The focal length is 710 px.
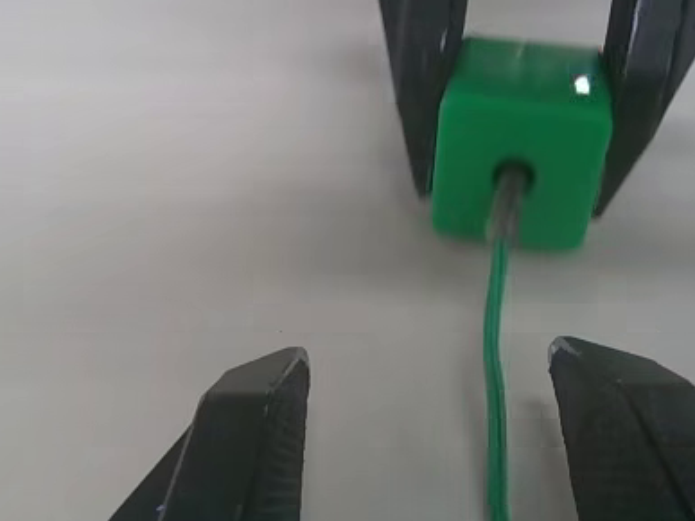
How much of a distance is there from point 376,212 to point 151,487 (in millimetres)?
83

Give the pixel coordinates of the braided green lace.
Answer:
(498, 394)

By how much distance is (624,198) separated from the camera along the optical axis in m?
0.140

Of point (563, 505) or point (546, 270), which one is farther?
point (546, 270)

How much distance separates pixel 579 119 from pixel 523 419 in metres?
0.047

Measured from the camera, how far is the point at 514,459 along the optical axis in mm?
98

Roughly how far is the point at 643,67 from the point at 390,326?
59mm

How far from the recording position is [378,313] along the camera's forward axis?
0.122 m

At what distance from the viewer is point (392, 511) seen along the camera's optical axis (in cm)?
9.4

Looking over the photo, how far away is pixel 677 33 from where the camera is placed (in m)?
0.112

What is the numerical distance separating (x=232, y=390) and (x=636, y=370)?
44 millimetres

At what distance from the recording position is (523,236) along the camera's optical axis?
124 mm

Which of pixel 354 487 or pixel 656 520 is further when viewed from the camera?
pixel 354 487

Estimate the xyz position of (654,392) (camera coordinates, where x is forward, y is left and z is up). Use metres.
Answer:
(0.071, -0.032, -0.014)

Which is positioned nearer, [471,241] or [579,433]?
[579,433]

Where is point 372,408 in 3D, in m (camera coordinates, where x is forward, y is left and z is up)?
(0.107, -0.004, -0.023)

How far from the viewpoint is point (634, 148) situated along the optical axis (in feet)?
0.393

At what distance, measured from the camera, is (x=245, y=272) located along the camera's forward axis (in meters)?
0.132
